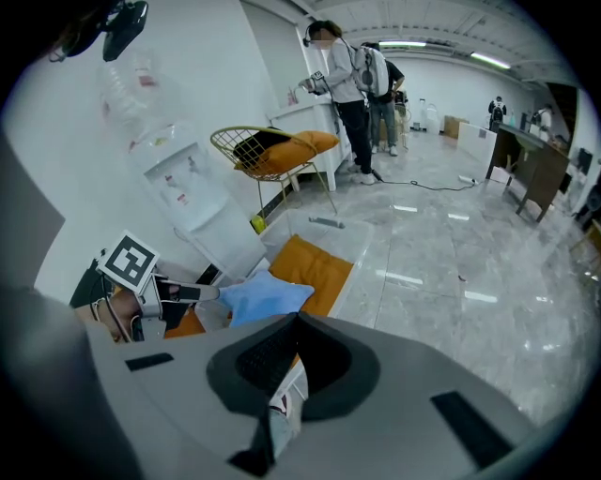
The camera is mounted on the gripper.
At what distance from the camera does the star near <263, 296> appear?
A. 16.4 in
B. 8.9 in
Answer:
A
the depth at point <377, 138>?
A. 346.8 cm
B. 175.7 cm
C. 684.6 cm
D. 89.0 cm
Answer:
B
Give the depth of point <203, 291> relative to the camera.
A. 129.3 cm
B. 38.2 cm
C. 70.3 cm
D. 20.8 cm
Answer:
D
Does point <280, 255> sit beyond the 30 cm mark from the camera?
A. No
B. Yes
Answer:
B
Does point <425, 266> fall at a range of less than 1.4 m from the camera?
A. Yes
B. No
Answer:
A
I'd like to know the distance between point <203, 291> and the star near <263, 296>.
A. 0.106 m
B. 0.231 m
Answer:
B
